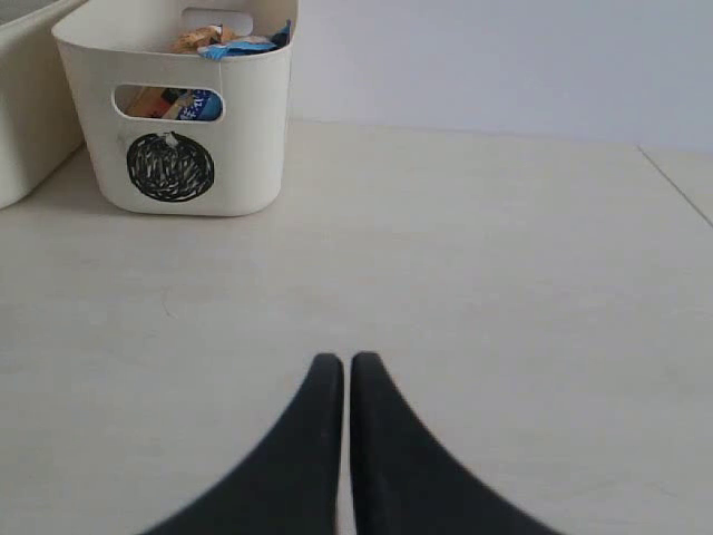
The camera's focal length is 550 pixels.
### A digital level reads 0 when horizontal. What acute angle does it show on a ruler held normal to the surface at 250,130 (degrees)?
7 deg

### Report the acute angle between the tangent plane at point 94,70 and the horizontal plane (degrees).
85 deg

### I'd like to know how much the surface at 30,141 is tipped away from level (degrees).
83 deg

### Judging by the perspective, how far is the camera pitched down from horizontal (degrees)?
38 deg

